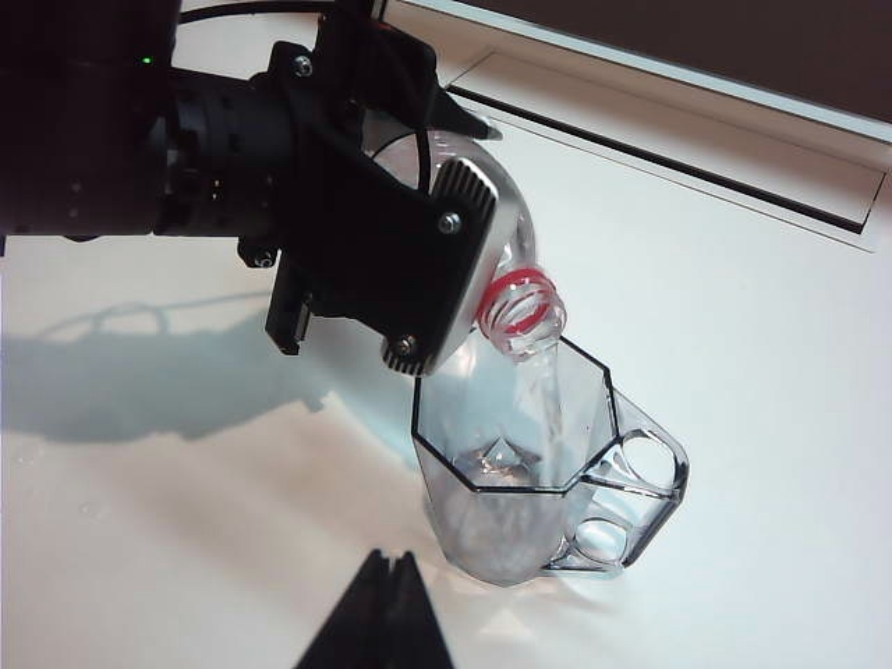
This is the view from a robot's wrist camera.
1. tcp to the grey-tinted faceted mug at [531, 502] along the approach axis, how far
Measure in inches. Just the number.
3.8
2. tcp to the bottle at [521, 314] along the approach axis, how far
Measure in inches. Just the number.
5.2
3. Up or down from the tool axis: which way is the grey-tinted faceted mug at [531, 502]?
down
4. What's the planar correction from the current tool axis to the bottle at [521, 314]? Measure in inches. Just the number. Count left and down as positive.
(-1.2, 1.2)
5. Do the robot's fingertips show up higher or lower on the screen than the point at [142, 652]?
higher
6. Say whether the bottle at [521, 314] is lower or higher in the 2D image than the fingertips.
higher
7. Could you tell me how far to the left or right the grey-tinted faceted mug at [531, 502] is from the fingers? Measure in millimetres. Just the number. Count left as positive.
-34
